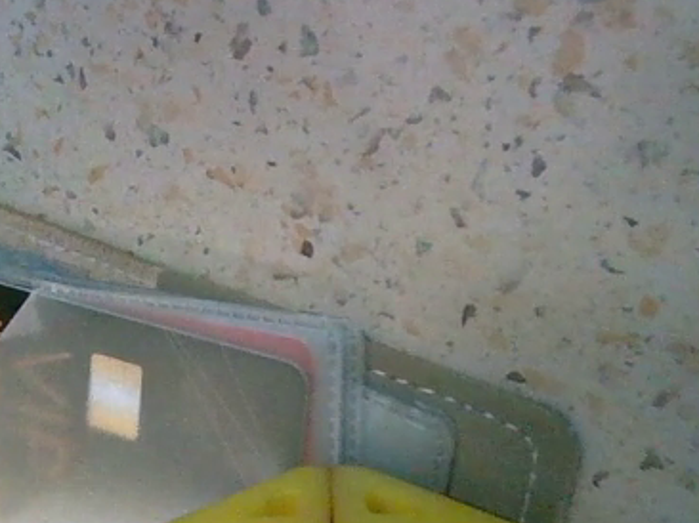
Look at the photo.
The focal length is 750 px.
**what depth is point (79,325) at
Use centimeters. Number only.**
11.3

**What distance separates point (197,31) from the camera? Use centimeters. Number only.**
9.7

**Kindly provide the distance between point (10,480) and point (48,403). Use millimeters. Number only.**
20

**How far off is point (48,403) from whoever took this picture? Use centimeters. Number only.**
12.0

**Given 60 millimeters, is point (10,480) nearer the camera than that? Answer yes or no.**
no

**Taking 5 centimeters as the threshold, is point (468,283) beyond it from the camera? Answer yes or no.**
yes

